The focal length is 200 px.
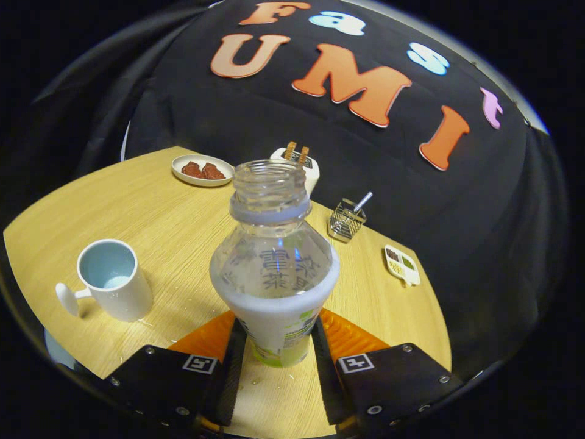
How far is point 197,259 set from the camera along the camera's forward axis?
0.306 meters

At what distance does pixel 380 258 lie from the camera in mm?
553

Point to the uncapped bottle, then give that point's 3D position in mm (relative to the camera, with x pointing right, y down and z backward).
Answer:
(274, 268), at (-7, 22, -75)

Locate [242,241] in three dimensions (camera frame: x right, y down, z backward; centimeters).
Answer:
(-2.0, 1.0, -7.9)

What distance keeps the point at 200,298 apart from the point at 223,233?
0.171 meters

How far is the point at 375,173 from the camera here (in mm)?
622

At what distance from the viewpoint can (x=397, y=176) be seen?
61.0cm

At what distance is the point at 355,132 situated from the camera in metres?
0.564

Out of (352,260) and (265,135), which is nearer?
(352,260)

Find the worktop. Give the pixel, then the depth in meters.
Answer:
(158, 201), 0.376 meters

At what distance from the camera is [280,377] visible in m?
0.189

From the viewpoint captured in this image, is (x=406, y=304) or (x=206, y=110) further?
(x=206, y=110)

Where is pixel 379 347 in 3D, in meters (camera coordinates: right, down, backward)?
(0.048, 0.076, -0.077)

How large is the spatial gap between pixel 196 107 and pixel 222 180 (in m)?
0.432

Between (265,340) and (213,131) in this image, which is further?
(213,131)

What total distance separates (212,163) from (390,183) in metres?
0.612

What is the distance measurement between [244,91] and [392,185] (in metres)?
0.641

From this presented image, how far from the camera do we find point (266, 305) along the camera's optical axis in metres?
0.071

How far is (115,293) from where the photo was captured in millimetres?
126
